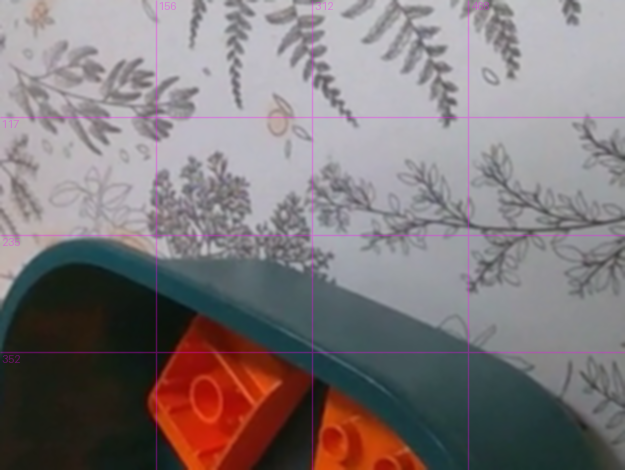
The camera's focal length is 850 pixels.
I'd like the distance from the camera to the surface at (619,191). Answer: 17.9cm
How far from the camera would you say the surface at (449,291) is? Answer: 20.9cm
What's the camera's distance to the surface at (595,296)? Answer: 18.4cm
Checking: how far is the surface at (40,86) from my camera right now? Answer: 32.0cm
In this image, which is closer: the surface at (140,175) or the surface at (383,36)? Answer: The surface at (383,36)
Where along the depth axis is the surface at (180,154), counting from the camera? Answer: 27.0cm
